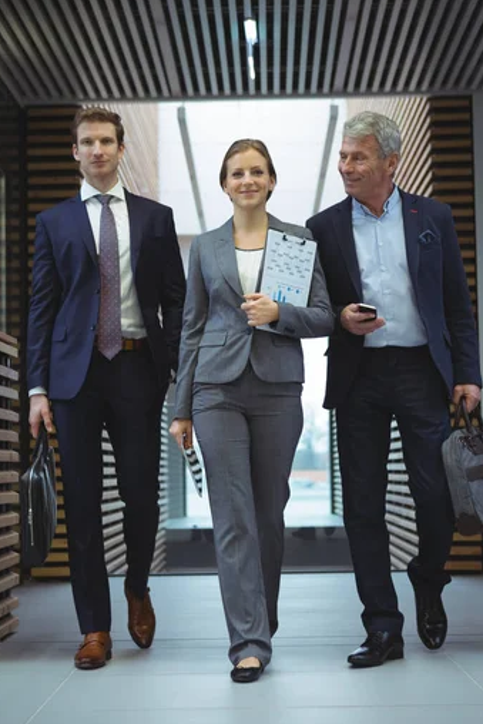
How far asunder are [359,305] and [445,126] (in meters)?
4.47

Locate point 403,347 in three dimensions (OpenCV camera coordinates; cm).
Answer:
(57, -5, 395)

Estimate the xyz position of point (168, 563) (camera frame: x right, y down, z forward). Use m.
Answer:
(-0.81, 2.24, 12.51)

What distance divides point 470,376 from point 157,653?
1551 millimetres

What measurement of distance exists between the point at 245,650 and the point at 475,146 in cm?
499

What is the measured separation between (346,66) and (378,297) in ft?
12.7

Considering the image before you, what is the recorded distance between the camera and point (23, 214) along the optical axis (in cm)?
772

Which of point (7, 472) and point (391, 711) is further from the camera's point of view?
point (7, 472)

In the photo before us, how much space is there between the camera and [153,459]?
13.7 feet

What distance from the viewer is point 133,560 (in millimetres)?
4243

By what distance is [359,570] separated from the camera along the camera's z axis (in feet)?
13.1

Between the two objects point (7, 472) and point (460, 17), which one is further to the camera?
point (460, 17)

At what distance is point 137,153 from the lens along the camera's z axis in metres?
11.4

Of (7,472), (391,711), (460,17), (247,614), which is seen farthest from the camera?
(460,17)

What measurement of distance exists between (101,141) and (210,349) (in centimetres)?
88

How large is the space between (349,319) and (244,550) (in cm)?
84

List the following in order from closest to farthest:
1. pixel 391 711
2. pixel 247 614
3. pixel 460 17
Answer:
pixel 391 711 → pixel 247 614 → pixel 460 17

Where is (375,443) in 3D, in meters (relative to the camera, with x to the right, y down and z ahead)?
(0.48, 0.29, 4.01)

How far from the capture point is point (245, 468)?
381 centimetres

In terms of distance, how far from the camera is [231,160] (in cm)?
386

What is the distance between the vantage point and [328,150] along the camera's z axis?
43.7 feet

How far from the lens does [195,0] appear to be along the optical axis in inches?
258

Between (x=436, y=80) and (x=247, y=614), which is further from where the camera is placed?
(x=436, y=80)
